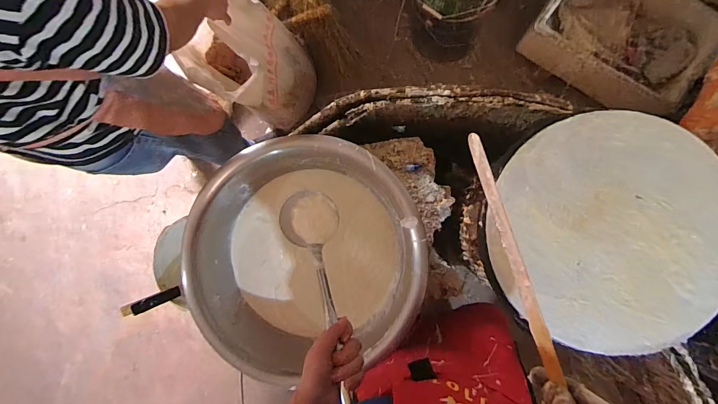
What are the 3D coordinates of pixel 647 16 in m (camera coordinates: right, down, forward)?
(1.021, -0.658, 1.245)

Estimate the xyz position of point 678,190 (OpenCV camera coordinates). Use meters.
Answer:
(0.510, -0.019, 0.563)

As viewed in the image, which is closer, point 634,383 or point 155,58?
point 155,58

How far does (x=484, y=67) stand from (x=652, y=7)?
1.860 feet

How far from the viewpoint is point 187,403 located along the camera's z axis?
4.930 ft

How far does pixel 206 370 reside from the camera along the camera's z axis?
1489 mm

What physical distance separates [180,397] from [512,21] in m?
2.107

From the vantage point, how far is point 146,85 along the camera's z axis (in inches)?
26.34

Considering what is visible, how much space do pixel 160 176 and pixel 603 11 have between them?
1883 mm

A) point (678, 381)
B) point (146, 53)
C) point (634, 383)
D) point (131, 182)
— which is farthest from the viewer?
point (131, 182)

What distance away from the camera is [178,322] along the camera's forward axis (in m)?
1.551

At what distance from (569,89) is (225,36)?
1184 millimetres

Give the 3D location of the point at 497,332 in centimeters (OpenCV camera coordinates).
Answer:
(28.6, 26.9, 72.6)

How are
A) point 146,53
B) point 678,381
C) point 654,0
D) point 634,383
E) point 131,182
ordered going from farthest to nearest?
point 131,182 → point 654,0 → point 634,383 → point 678,381 → point 146,53

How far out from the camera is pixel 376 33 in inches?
56.63

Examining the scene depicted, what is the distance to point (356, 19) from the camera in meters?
1.474

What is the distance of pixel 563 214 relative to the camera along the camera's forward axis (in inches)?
22.34

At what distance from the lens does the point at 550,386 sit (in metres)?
0.411

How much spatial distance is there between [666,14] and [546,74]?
1.316 ft

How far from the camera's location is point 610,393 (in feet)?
3.336

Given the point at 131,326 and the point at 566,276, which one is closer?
the point at 566,276

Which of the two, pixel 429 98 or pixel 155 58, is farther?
pixel 429 98

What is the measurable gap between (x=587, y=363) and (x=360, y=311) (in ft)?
2.716
